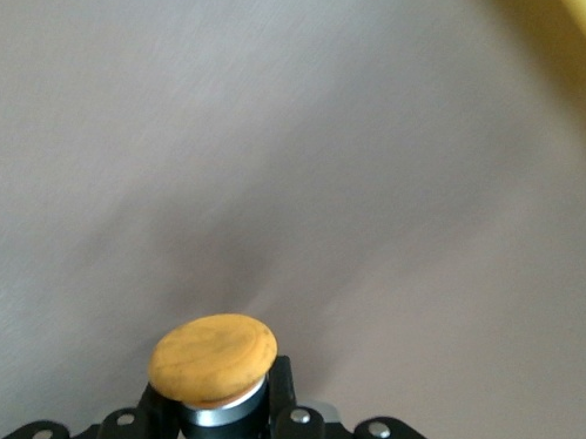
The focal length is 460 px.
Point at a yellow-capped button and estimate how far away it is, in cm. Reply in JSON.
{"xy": [206, 364], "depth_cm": 13.0}
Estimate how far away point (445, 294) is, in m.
0.205
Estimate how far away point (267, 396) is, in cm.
13.3
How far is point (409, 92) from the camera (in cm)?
18.9
